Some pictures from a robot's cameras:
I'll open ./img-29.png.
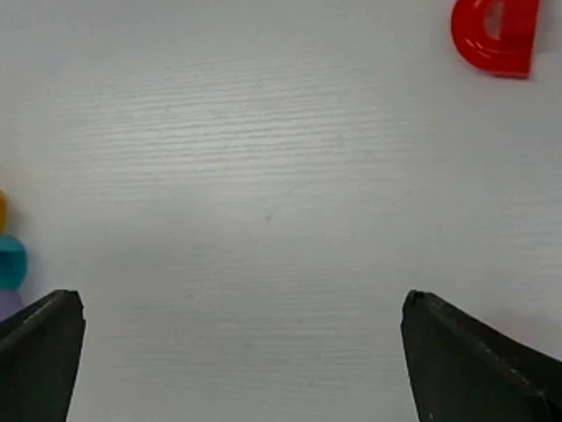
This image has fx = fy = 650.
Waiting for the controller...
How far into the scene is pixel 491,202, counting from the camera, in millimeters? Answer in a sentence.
It's roughly 320mm from the lens.
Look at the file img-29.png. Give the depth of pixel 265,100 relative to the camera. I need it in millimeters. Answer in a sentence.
I'd say 360mm.
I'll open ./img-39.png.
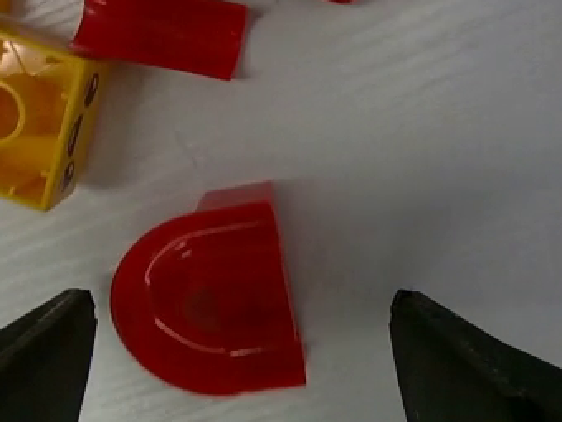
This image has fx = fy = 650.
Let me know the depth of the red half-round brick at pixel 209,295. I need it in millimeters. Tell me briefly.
Looks like 139mm.
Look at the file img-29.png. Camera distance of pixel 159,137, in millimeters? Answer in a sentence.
The depth is 378mm.
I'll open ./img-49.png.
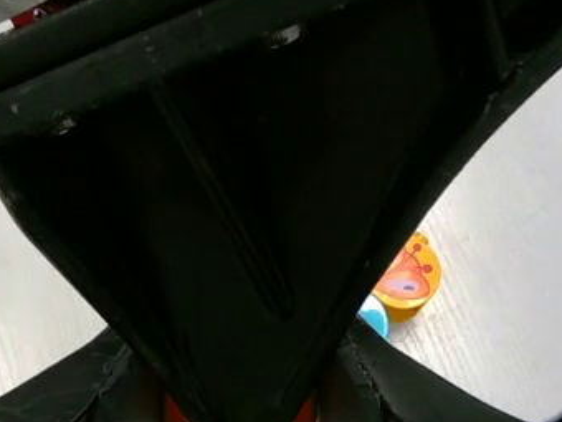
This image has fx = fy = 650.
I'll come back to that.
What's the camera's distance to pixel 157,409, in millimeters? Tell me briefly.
121mm, roughly.
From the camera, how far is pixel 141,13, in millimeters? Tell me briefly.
66mm.
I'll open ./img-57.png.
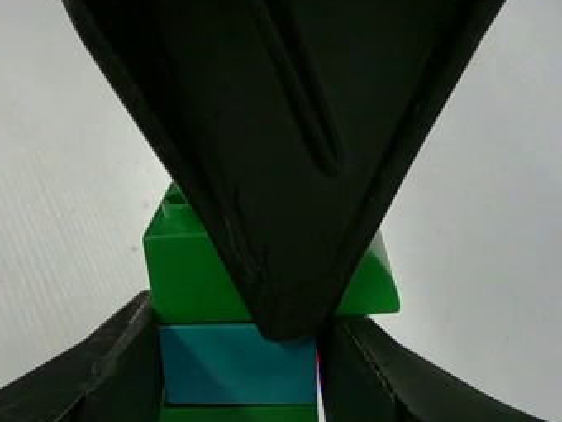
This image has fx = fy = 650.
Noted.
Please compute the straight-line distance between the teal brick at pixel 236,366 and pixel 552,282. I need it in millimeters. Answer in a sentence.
That's roughly 291mm.
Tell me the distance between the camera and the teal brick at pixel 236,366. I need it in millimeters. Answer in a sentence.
The depth is 131mm.
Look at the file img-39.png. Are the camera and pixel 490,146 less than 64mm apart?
No.
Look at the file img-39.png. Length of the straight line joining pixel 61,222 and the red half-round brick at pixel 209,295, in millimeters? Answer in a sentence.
They're about 40mm apart.
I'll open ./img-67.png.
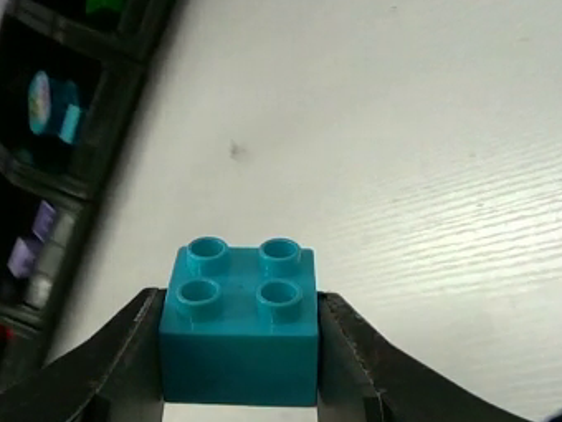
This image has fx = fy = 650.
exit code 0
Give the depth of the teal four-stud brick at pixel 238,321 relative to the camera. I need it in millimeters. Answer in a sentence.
The depth is 127mm.
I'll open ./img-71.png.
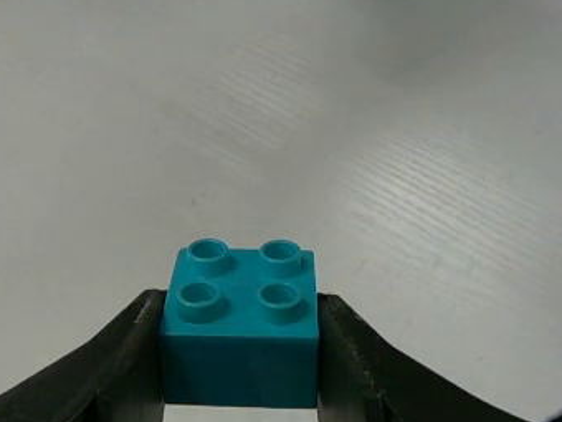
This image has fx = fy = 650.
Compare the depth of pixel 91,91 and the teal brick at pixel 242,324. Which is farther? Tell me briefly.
Pixel 91,91.
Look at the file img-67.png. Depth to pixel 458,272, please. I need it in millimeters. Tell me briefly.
322mm or so.
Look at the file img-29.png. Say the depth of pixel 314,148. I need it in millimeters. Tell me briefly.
349mm or so.
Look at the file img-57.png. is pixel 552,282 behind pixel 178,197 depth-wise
Yes.
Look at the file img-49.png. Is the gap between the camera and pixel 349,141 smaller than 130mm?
Yes.
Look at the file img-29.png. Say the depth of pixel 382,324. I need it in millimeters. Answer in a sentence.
It's 330mm away.
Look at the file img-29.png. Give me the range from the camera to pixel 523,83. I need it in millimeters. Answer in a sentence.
I'd say 321mm.
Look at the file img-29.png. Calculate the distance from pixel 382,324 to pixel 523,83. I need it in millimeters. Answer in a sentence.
My estimate is 136mm.
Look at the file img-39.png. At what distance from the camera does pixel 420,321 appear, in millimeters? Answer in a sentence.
It's 126mm away.
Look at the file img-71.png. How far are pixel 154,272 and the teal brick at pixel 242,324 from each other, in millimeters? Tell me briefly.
Around 243mm.
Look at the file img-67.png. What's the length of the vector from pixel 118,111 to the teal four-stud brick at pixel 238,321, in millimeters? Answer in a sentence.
I'd say 420mm.
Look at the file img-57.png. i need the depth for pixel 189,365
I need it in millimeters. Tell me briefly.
131mm or so.
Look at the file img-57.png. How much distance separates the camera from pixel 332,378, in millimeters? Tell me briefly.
132mm, roughly.
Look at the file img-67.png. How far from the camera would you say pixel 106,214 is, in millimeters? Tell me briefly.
557mm, roughly.
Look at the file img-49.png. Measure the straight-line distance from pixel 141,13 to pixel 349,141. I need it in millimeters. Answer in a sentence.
I'd say 34mm.
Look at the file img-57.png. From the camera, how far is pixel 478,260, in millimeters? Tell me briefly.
About 371mm.
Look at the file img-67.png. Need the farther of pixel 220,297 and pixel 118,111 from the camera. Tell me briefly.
Pixel 118,111.
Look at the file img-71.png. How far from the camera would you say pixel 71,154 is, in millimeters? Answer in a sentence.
Its depth is about 404mm.
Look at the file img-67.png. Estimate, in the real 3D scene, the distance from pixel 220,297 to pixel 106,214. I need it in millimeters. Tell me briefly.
approx 450mm
